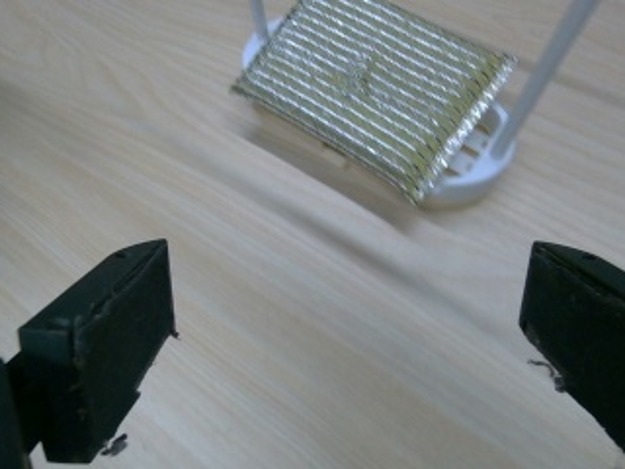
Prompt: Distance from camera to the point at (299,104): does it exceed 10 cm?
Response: Yes

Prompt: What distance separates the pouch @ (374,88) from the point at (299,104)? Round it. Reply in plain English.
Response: The pouch @ (374,88) and the point at (299,104) are 4 cm apart.

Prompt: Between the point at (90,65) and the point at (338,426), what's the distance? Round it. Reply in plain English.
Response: The point at (90,65) and the point at (338,426) are 29 cm apart.

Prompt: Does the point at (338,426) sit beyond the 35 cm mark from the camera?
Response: No

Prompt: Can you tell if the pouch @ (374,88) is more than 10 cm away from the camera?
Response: Yes

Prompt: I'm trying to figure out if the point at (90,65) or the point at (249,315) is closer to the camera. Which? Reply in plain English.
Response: Of the point at (249,315) and the point at (90,65), the one nearer the lens is the point at (249,315).

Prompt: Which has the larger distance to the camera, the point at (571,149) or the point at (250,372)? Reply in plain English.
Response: Of the two, the point at (571,149) and the point at (250,372), the farther is the point at (571,149).

